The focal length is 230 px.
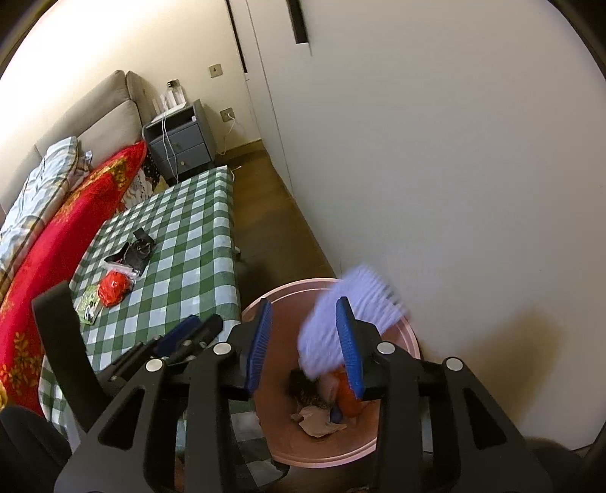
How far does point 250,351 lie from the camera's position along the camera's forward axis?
7.9cm

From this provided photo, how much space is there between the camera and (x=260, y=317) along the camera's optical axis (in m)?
0.100

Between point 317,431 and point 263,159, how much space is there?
1.448 metres

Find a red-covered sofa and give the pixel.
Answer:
(57, 245)

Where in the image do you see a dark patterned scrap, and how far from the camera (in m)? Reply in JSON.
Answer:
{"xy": [303, 385], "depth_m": 0.389}

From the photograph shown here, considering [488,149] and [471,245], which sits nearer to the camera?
[488,149]

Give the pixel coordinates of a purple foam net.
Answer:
(370, 298)

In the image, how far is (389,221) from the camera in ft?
0.772

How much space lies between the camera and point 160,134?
1.036 metres

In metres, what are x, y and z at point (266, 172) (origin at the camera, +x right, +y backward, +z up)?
(-0.209, -1.269, 0.433)

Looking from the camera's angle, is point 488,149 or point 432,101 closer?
point 488,149

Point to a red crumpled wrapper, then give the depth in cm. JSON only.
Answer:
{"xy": [113, 289], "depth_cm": 30.9}

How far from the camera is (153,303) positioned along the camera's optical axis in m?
0.304

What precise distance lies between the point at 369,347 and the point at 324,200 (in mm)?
411

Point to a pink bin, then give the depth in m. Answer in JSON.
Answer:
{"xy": [411, 338], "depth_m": 0.241}

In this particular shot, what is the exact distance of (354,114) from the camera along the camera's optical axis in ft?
0.699

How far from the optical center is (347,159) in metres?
0.283

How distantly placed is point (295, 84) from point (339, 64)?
0.638 feet

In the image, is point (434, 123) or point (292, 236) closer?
point (434, 123)

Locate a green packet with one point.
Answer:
(89, 305)

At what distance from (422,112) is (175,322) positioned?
1.164 feet

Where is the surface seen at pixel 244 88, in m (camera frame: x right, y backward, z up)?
(-0.393, -1.256, 1.076)

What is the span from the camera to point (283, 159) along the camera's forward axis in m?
0.823
